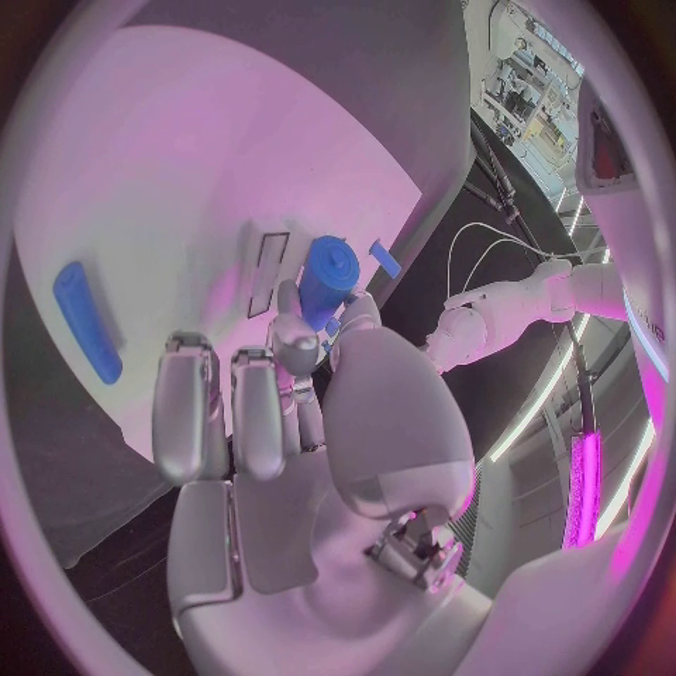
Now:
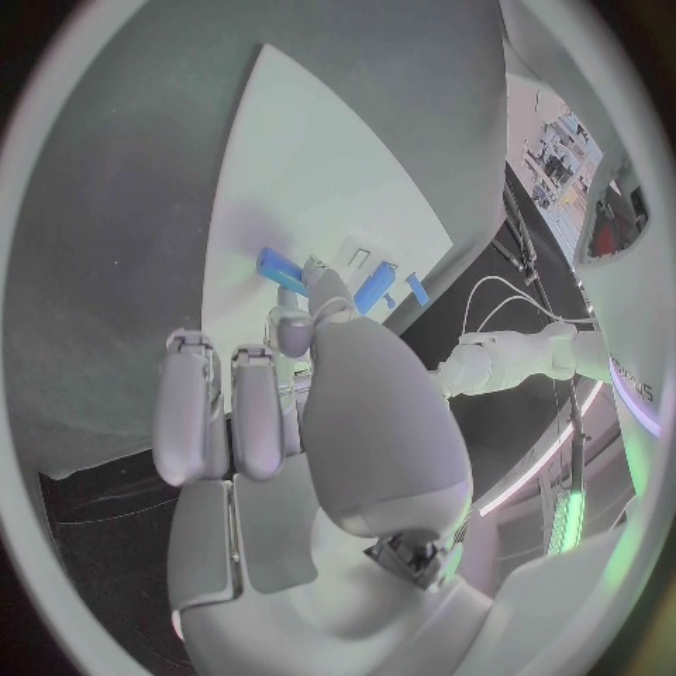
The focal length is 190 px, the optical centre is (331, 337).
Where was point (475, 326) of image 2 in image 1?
[460, 284]
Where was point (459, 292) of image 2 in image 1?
[435, 250]
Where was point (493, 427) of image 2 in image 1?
[492, 379]
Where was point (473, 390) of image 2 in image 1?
[470, 358]
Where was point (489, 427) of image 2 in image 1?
[488, 380]
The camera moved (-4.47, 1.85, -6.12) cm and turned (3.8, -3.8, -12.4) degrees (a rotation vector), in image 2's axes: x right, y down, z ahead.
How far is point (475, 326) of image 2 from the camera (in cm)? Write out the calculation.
Match in image 1: (460, 284)
Lens distortion: too large to triangulate
Depth by eye ≈ 64.1 cm
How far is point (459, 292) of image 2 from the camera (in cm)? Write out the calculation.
Match in image 1: (435, 250)
Lens distortion: too large to triangulate
Depth by eye ≈ 65.4 cm
